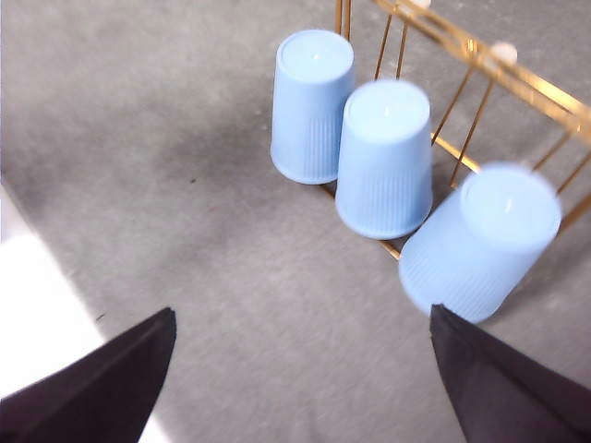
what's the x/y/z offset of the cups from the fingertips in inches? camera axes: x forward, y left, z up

(6.8, -0.2, 4.8)

